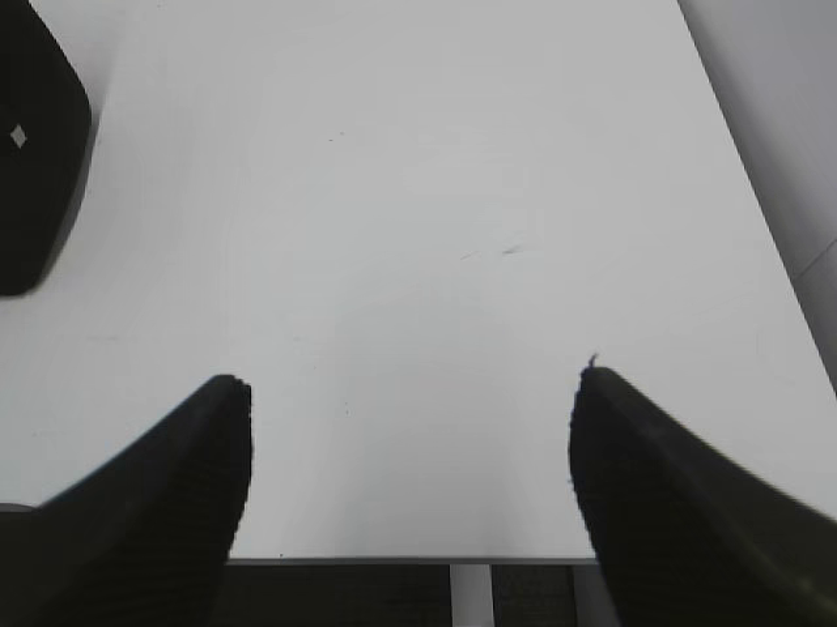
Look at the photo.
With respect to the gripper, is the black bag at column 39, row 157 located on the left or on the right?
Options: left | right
left
